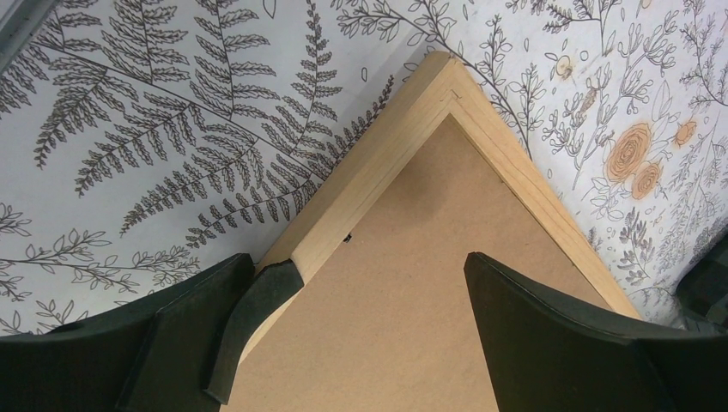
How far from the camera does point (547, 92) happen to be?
17.8cm

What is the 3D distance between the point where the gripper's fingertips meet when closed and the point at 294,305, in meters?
0.038

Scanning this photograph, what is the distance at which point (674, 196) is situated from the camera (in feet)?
0.922

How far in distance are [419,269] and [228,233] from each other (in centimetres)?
9.1

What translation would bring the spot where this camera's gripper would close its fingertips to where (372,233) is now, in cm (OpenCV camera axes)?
(0.5, -0.8, 1.2)

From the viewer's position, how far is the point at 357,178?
0.139m

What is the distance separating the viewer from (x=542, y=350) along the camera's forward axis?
0.283 ft

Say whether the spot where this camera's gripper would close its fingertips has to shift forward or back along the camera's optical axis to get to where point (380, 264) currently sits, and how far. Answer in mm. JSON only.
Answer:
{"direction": "forward", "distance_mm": 21}

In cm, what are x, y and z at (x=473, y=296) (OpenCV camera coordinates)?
(4.1, 3.3, 14.0)

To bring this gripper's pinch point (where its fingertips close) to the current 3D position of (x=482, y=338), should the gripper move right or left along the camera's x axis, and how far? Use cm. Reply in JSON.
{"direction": "right", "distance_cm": 4.3}

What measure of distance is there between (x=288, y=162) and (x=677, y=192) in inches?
11.98

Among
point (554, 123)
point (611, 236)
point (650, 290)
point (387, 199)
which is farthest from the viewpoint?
point (650, 290)

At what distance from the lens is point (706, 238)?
34.4 centimetres

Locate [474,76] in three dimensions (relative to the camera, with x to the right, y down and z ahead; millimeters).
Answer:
(46, -57, 157)

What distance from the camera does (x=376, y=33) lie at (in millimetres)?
131

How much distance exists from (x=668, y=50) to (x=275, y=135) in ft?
0.721

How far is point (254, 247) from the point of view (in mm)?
149

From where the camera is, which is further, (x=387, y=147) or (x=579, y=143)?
(x=579, y=143)

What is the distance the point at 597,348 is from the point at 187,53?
0.128 m

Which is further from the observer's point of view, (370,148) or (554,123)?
(554,123)

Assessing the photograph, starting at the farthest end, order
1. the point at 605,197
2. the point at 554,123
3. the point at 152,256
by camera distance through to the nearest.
the point at 605,197
the point at 554,123
the point at 152,256

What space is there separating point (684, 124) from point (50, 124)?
33.2 centimetres

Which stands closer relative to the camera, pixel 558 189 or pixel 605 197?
pixel 558 189

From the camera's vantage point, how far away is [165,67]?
110 millimetres

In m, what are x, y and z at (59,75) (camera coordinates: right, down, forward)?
(-0.084, -0.037, 0.101)

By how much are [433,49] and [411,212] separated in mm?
68

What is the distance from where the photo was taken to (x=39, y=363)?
0.050m
